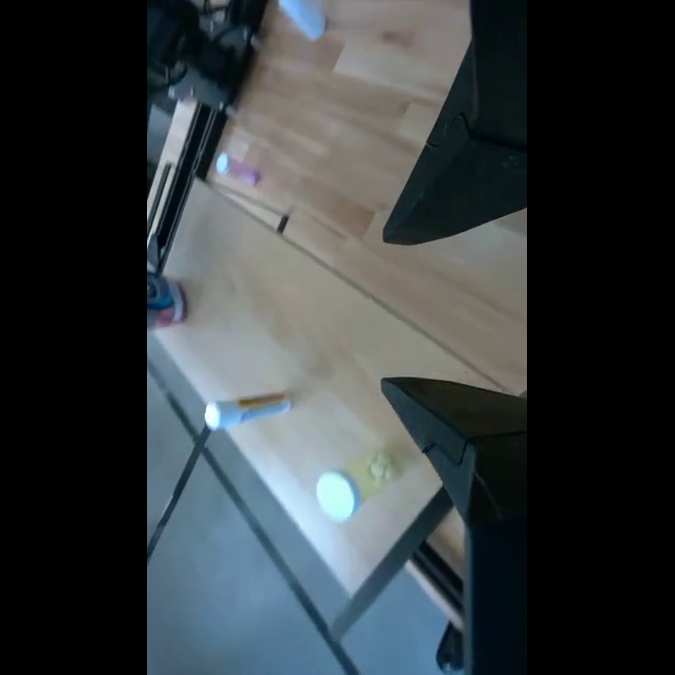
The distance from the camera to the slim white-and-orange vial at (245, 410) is 256 mm.
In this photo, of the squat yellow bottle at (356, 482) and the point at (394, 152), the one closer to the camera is the squat yellow bottle at (356, 482).
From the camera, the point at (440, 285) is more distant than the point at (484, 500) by 336 mm.
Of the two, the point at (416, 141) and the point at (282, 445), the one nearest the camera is the point at (282, 445).
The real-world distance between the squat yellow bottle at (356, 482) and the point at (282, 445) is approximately 124 mm.
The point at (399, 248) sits 400 mm from the camera.
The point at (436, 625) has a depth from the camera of 1195 mm.
